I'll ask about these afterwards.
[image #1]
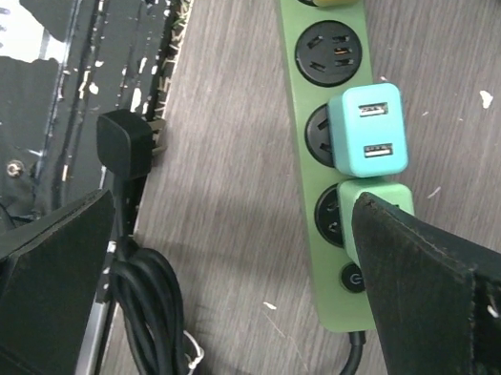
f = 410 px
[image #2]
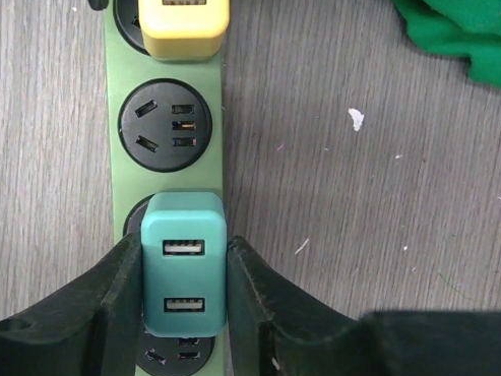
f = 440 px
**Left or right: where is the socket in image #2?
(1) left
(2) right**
1

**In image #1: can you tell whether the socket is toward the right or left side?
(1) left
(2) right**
2

